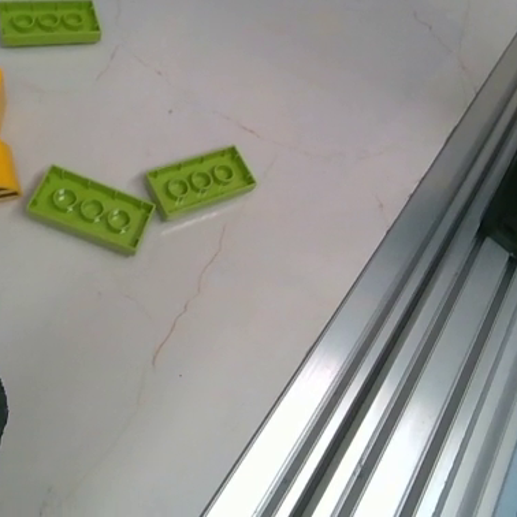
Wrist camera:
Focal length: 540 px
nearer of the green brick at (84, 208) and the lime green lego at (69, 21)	The green brick
